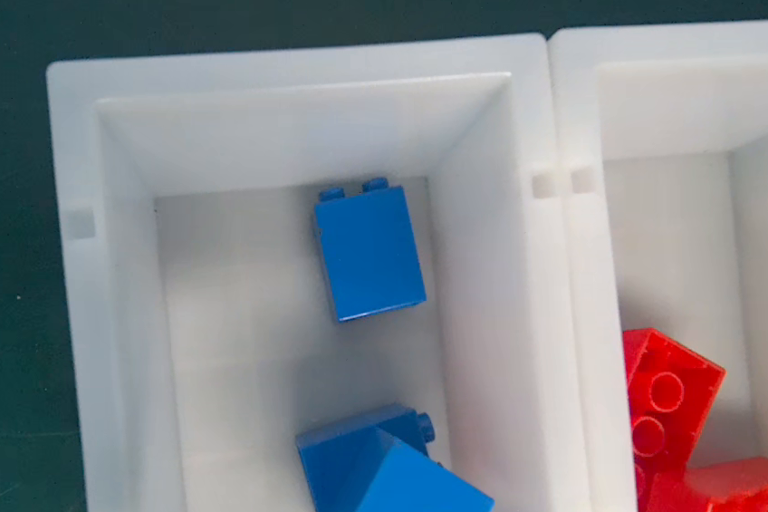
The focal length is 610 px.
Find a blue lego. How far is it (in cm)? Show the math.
Location: (363, 223)
Edge pixels: (322, 258), (413, 238)
Apparent size = sqrt((413 - 322)^2 + (258 - 238)^2) = 93 px
Actual size ≈ 3.2 cm
Distance = focal length * actual size / apparent size = 610 * 3.2 / 93 = 21.0 cm
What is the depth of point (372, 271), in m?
0.21
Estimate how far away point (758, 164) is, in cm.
22.4
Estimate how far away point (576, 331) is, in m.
0.15
